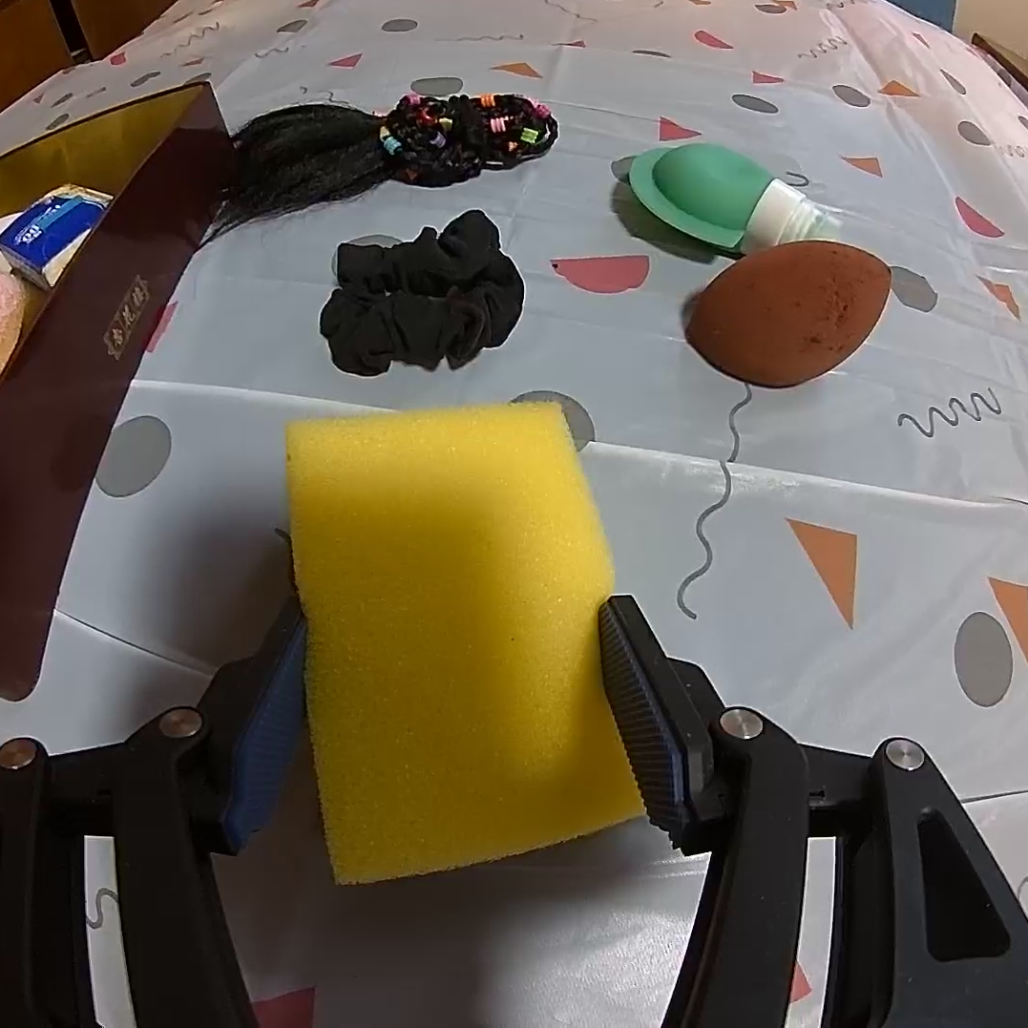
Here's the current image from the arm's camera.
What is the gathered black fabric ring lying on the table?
A hair scrunchie
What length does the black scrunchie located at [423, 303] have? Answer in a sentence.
I'd put the black scrunchie located at [423, 303] at 6.9 centimeters.
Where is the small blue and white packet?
It is inside the dark red box on the left.
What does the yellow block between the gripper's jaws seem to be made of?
It seems to be made of soft foam.
